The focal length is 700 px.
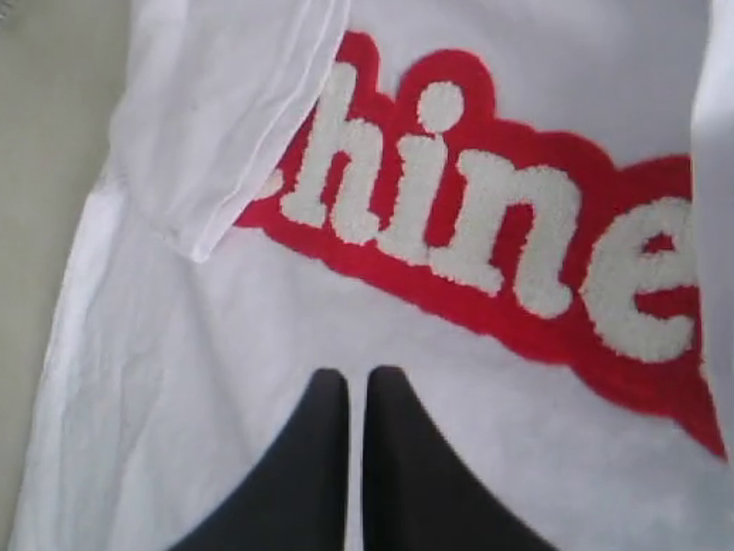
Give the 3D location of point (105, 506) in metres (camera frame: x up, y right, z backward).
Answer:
(-0.108, -0.123, -0.336)

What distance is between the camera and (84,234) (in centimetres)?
34.7

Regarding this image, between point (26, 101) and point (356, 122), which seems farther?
point (26, 101)

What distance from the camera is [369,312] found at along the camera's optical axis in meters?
0.245

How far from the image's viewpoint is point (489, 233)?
0.729 feet

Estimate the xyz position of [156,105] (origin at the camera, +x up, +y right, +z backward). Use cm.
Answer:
(7.6, -9.4, -30.8)

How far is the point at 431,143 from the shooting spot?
9.41 inches

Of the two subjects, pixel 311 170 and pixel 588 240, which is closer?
pixel 588 240

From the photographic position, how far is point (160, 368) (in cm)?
31.7

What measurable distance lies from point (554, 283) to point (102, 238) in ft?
0.758

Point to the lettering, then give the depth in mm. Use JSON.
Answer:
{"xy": [488, 227], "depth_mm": 223}

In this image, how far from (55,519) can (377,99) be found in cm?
27.2

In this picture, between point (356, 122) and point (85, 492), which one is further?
point (85, 492)

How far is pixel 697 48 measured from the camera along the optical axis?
0.190m

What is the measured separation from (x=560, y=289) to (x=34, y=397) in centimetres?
32.4

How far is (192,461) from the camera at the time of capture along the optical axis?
29.8 cm

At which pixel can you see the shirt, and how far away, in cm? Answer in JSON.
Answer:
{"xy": [189, 391], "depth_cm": 30.4}

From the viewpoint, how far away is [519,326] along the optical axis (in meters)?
0.211

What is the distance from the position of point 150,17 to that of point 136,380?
165mm
